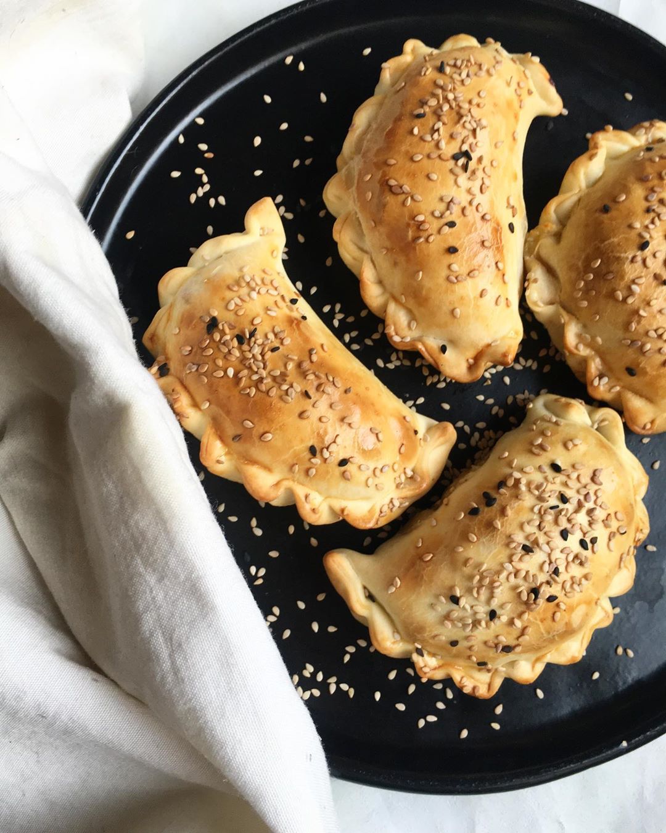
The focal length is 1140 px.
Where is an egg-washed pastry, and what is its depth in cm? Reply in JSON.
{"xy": [441, 200], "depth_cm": 38.7}
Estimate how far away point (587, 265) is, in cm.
39.1
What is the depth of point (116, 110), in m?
0.402
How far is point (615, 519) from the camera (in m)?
0.384
